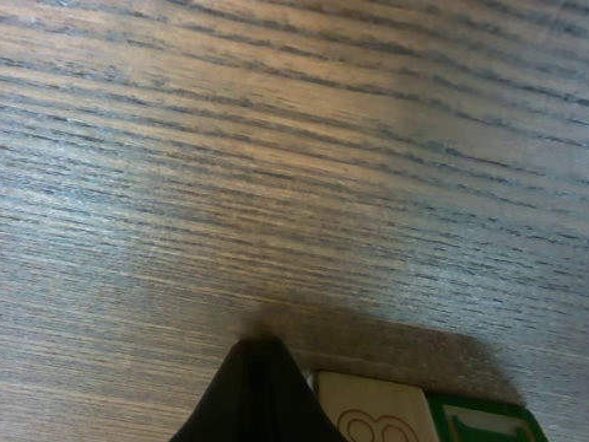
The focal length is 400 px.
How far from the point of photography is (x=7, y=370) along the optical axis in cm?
10.0

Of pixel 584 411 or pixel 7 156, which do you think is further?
pixel 584 411

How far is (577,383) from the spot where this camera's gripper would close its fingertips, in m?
0.079

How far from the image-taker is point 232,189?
71mm

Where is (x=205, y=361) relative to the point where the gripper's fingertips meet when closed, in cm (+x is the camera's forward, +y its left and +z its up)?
(0.3, 1.4, -0.1)

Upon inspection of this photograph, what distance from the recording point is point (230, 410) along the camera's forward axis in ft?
0.204

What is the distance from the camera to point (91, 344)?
0.309 ft

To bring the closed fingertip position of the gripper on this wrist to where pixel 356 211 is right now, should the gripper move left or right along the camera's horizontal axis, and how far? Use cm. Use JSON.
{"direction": "right", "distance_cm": 2.0}

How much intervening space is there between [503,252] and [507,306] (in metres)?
0.015

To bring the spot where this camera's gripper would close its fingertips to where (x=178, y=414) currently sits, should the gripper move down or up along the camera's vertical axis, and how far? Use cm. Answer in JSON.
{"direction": "down", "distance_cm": 2.2}

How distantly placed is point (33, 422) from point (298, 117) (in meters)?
0.123

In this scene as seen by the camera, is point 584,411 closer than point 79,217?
No

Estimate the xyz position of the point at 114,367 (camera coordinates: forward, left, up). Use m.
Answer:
(0.099, 0.047, -0.038)

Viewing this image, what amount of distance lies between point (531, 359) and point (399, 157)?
6.5 cm

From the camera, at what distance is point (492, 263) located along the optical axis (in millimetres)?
81

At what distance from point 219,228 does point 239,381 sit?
2.8 centimetres

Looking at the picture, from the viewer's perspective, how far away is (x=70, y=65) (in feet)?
0.190

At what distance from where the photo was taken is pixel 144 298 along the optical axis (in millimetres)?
85

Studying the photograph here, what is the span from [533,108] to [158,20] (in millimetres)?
58

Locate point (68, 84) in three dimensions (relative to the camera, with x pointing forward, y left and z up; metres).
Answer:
(0.059, 0.035, 0.021)

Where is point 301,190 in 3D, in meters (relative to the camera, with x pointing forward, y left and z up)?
(0.071, -0.001, 0.005)

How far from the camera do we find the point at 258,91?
61 millimetres

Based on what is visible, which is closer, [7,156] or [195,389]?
[7,156]

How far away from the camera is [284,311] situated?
8.8 cm

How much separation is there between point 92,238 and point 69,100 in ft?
0.091
